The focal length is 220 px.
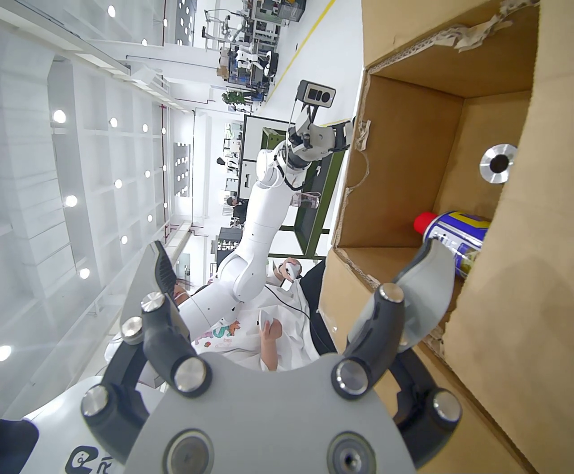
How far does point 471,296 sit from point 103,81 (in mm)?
7210

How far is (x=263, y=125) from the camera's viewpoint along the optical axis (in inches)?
65.26

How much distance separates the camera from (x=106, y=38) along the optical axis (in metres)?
4.16

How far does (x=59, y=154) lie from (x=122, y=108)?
222.3 centimetres

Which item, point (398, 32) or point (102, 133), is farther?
point (102, 133)

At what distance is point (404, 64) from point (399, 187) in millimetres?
160

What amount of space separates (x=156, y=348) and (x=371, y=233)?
0.32 meters

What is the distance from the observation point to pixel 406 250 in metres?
0.32

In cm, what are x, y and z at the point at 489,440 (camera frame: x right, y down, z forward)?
(11.6, 11.6, 9.8)

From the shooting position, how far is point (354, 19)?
179.7cm

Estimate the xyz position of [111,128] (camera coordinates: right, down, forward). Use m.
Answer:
(-4.165, -2.513, 5.066)

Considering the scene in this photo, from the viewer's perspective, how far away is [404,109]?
270mm

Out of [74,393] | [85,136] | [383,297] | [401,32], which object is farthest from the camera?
[85,136]

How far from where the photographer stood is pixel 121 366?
0.07 meters

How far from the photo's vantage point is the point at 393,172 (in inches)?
11.83

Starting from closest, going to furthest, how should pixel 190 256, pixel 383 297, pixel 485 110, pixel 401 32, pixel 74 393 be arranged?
1. pixel 383 297
2. pixel 401 32
3. pixel 485 110
4. pixel 74 393
5. pixel 190 256

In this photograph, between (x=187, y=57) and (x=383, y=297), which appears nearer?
(x=383, y=297)

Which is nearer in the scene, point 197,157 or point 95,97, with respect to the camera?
point 95,97

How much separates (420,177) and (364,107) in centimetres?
13.8

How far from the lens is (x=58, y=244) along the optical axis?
3981mm

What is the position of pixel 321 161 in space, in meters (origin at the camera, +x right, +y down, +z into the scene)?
(0.225, -0.374, 1.169)

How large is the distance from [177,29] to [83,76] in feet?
9.42

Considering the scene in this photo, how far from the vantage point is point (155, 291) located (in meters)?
0.09
